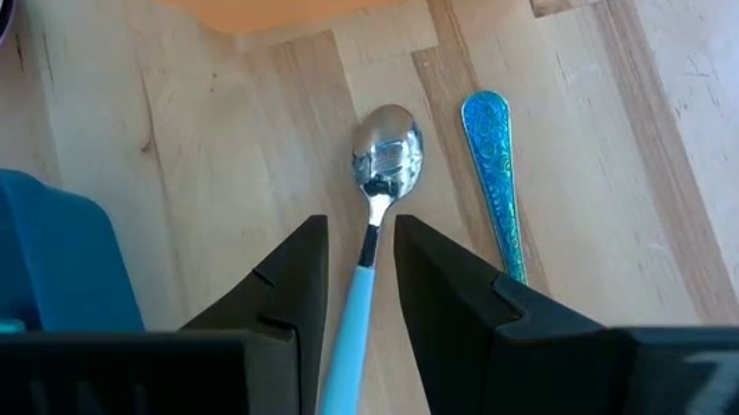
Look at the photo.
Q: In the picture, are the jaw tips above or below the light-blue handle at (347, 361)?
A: above
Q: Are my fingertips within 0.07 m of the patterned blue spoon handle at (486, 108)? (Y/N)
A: N
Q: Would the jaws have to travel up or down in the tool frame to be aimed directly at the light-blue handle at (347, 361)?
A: down
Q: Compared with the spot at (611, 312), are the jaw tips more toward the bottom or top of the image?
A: top
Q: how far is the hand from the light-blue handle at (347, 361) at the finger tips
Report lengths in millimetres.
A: around 96 mm
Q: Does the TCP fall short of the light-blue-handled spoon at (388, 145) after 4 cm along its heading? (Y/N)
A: Y
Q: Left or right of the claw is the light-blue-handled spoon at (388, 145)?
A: right
